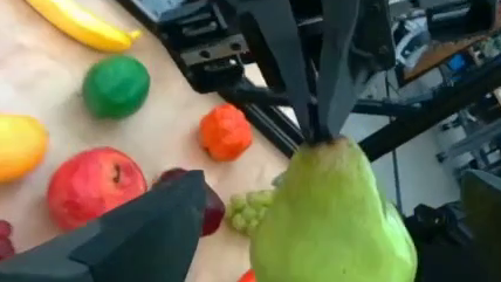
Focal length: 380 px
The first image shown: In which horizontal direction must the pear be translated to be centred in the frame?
left

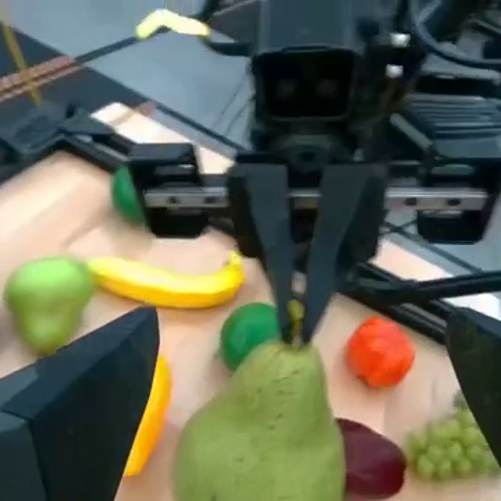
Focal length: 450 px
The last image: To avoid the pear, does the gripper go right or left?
right

